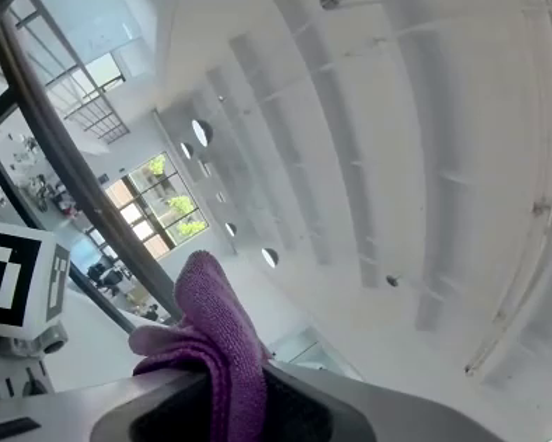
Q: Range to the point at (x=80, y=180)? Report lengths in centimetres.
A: Somewhere near 43.6 centimetres.
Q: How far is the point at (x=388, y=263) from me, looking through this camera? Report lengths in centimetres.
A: That's 387.1 centimetres.
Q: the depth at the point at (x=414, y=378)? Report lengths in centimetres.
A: That's 281.9 centimetres.
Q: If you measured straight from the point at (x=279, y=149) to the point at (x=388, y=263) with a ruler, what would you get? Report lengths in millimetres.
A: About 3200 millimetres.
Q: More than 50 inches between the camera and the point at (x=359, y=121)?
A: yes
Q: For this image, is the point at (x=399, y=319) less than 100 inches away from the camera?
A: no
